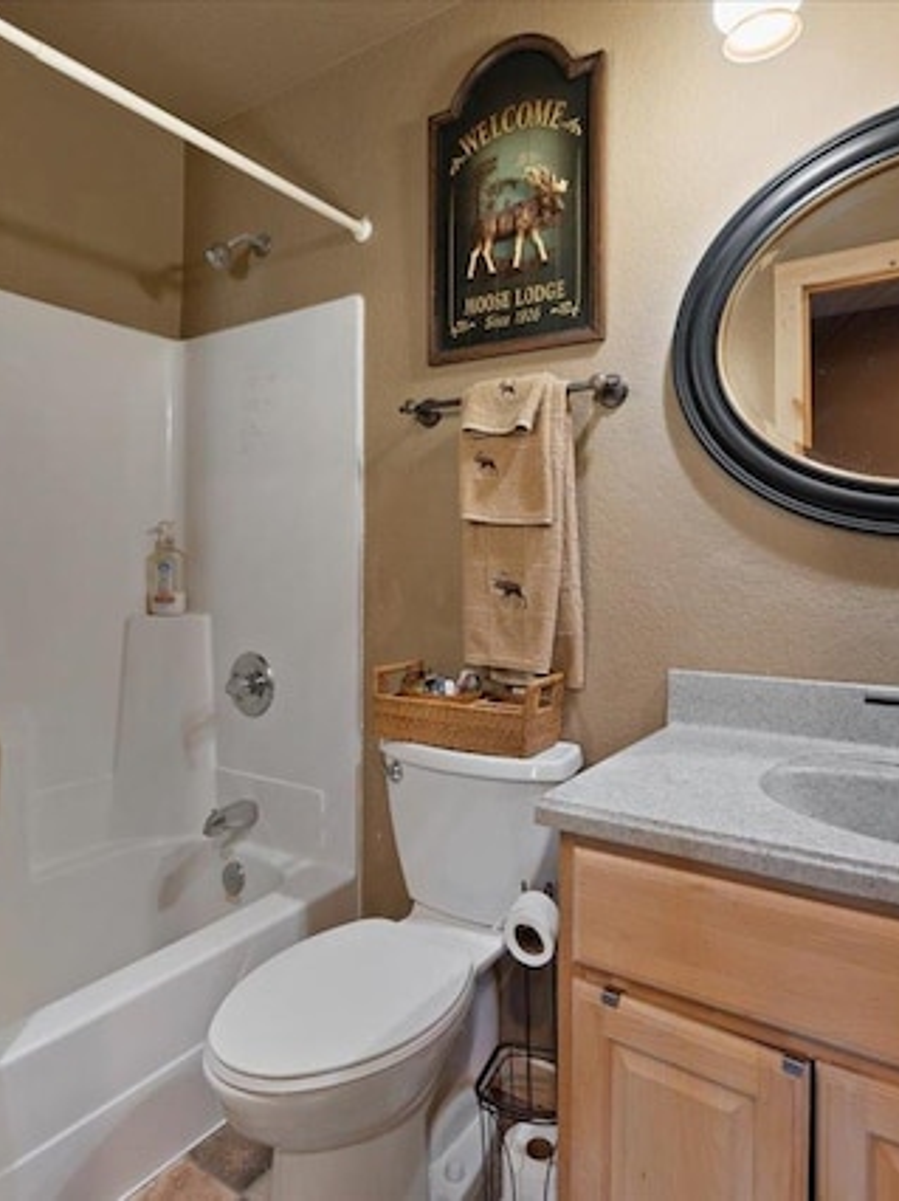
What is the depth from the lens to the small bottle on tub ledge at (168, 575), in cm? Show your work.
Opposite edges: (165, 521), (165, 616)
True span parallel to the image plane ≈ 27.6 cm
Span in pixels = 616 − 521 = 95 px
Focal length ≈ 740 px
Distance = focal length × true span ÷ span in pixels = 740 × 27.6 ÷ 95 = 215.0 cm
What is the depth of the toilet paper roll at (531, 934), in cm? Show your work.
Opposite edges: (533, 889), (533, 969)
True span parallel to the image plane ≈ 13.3 cm
Span in pixels = 969 − 889 = 80 px
Distance = focal length × true span ÷ span in pixels = 740 × 13.3 ÷ 80 = 123.0 cm
